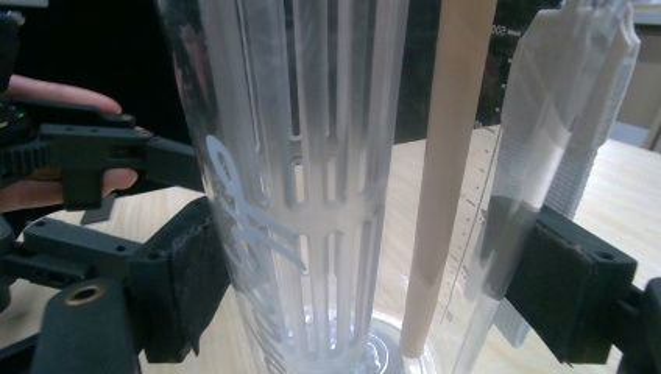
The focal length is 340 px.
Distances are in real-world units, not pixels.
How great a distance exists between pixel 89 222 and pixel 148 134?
14.4 cm

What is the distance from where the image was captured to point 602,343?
0.068 meters

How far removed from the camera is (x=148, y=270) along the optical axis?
2.41 inches

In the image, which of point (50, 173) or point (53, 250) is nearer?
point (53, 250)

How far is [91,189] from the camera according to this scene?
177 millimetres

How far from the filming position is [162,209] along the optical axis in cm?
28.8

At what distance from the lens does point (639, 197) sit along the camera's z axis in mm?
289

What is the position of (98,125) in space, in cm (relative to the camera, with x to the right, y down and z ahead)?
(-12.4, -3.3, 18.1)

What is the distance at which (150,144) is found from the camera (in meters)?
0.180

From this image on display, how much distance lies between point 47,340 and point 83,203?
0.157 meters

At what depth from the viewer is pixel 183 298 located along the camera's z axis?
0.065 meters

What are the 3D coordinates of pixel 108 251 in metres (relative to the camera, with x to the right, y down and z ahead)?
(-0.074, 0.022, 0.112)

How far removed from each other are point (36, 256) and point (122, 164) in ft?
0.235

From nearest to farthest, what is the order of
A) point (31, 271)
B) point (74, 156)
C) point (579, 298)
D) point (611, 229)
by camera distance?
1. point (579, 298)
2. point (31, 271)
3. point (74, 156)
4. point (611, 229)

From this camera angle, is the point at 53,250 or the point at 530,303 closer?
the point at 530,303

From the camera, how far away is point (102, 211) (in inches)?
11.35

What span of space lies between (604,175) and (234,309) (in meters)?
0.352
